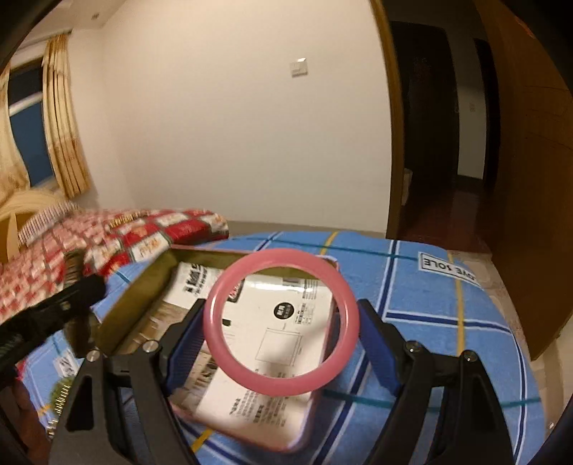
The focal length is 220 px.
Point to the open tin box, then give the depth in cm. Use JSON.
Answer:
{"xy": [143, 286], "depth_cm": 20.7}

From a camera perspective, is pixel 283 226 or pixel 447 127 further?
pixel 447 127

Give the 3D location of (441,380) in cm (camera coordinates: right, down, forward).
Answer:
(6.3, 5.3, 5.5)

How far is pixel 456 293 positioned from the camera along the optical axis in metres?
0.16

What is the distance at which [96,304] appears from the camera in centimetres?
22.1

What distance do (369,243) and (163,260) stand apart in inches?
9.74

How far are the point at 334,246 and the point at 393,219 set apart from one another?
108.8 cm

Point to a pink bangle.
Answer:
[281, 322]

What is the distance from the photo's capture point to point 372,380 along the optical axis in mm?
128

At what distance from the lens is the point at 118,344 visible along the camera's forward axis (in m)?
0.16

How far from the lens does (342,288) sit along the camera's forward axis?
0.11 m

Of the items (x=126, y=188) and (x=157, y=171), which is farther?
(x=126, y=188)

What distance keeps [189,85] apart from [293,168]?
0.93 meters

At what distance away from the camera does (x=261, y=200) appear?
1.41 m

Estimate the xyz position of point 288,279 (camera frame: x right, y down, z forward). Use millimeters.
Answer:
(9, 35, 216)

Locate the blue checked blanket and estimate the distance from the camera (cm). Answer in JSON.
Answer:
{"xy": [448, 322], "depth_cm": 14.1}

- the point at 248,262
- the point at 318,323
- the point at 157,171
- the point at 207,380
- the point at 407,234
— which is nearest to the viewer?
the point at 248,262

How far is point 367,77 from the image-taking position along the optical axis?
0.78 metres

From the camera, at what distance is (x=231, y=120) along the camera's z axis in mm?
1157

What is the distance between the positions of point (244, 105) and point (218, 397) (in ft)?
4.37
